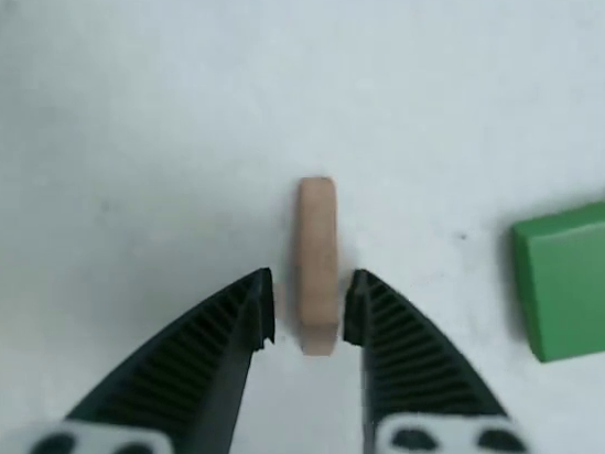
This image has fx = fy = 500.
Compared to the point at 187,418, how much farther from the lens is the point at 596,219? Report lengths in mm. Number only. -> 24
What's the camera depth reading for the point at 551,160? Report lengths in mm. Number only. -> 111
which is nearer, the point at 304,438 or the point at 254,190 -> point at 254,190
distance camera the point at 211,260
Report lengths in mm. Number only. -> 124
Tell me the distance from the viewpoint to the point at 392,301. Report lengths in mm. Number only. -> 112
